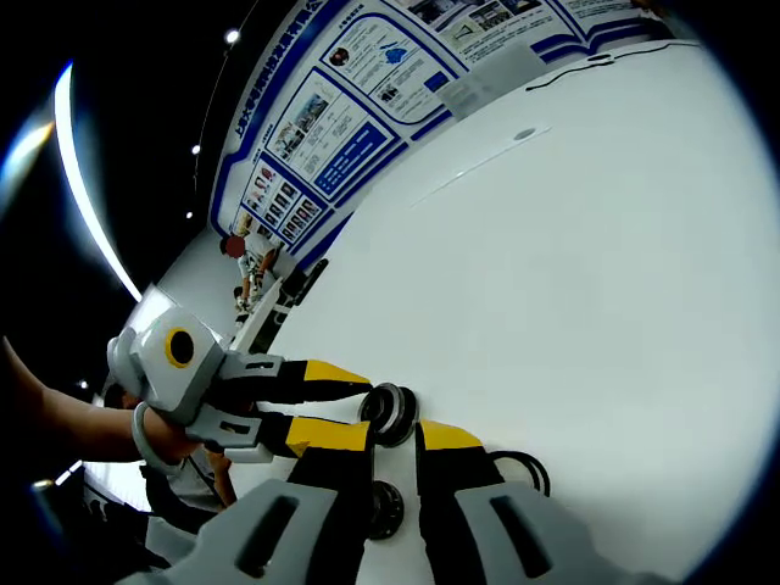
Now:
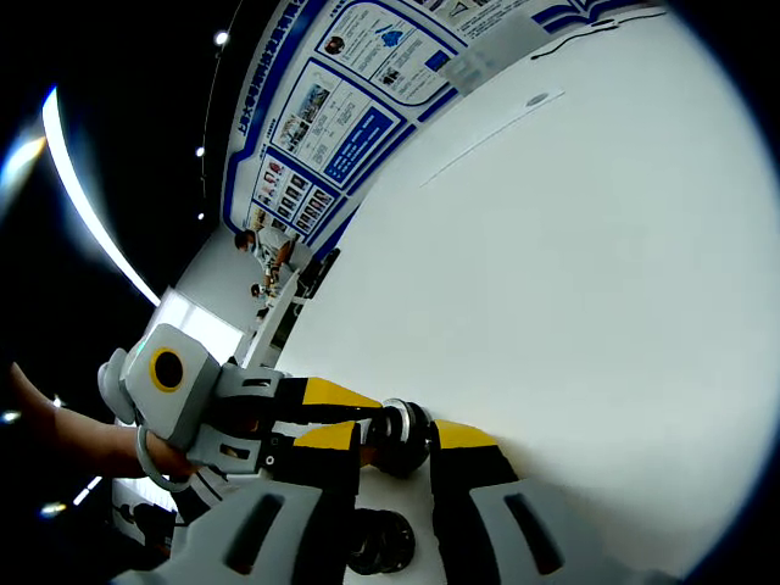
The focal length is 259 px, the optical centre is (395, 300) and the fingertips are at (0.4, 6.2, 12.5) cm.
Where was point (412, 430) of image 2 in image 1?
[402, 411]
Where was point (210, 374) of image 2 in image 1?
[215, 357]
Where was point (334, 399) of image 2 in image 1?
[331, 376]
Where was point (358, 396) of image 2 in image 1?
[353, 375]
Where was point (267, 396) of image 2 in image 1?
[271, 376]
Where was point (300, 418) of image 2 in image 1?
[298, 397]
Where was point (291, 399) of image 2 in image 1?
[292, 379]
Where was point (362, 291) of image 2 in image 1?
[353, 297]
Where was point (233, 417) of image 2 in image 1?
[234, 397]
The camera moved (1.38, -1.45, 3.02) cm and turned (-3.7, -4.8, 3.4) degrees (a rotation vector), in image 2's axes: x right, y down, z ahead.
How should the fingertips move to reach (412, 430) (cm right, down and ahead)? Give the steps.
In image 1: (402, 411)
Lens distortion: too large to triangulate
Depth ≈ 12.0 cm
Right of the camera ≈ 0.9 cm
Down from the camera ≈ 6.6 cm
Offset = (right, down, depth) − fingertips = (0.9, 6.6, 12.0) − (0.4, 6.2, 12.5) = (0.5, 0.4, -0.5) cm
If I closed now, would that point be between the fingertips? yes
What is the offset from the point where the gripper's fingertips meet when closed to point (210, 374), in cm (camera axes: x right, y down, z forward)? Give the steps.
In image 1: (215, 357)
Lens distortion: too large to triangulate
Depth ≈ 13.4 cm
Right of the camera ≈ -12.2 cm
Down from the camera ≈ 4.9 cm
Offset = (right, down, depth) − fingertips = (-12.2, 4.9, 13.4) − (0.4, 6.2, 12.5) = (-12.6, -1.3, 0.9) cm
If I closed now, would that point be between the fingertips? no
